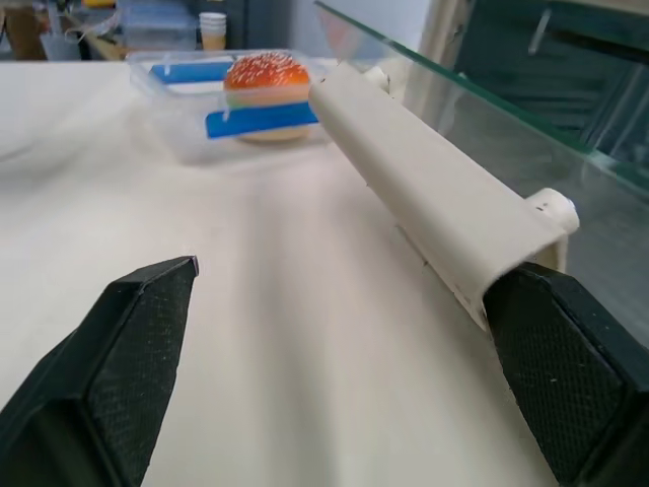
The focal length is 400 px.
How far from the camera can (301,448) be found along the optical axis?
0.559 feet

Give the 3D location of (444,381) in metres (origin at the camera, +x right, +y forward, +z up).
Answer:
(0.064, 0.203, -0.071)

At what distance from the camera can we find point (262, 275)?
255mm

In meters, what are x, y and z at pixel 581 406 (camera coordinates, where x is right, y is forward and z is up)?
(0.042, 0.063, -0.026)

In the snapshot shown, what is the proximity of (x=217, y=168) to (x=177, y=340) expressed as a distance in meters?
0.294

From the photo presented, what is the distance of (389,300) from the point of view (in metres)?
0.247

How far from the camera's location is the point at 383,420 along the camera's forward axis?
7.25 inches

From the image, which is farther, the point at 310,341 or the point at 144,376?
the point at 310,341

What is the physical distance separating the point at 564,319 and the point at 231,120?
0.311 meters

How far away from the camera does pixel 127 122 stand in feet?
1.370

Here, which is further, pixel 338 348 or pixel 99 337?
pixel 338 348

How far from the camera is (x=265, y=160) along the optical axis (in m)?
0.383

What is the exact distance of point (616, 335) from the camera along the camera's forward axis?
0.062m

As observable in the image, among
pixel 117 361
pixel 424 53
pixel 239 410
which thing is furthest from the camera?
pixel 424 53

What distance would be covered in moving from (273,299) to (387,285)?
0.074 m

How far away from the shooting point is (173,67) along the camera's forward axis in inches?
15.58

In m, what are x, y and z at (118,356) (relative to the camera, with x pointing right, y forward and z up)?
(-0.031, 0.062, -0.018)

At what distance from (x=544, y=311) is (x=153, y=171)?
1.105 ft

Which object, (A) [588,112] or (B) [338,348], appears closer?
(B) [338,348]

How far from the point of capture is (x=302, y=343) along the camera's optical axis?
0.216 metres

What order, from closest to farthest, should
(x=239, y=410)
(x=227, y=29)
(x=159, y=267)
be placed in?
(x=159, y=267), (x=239, y=410), (x=227, y=29)

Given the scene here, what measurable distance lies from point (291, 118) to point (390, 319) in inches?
8.54
